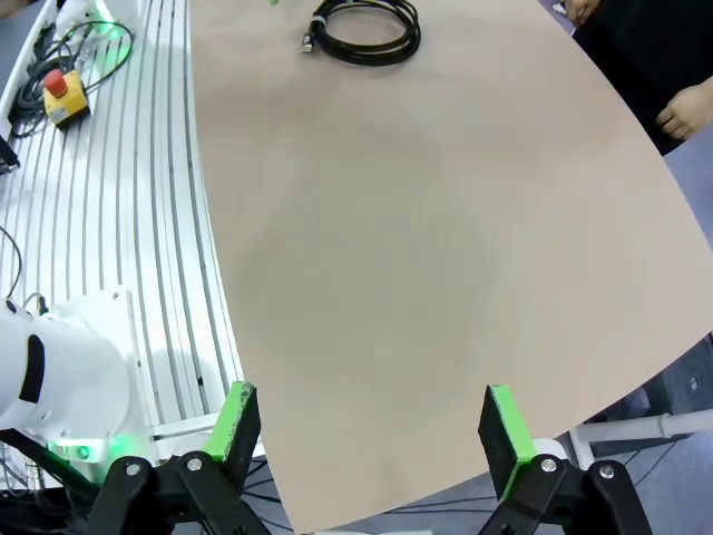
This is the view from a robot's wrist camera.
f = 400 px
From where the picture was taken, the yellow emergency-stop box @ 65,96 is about 0.511 metres away.
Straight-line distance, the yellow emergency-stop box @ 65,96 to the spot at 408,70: 0.577 metres.
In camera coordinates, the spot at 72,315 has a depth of 0.440 metres.
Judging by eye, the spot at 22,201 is 0.502 metres from the camera.
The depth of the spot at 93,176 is 0.527 metres.
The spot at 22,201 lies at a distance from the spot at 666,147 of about 1.343 metres.
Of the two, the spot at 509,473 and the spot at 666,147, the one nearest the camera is the spot at 509,473.
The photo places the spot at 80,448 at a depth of 0.372 metres.
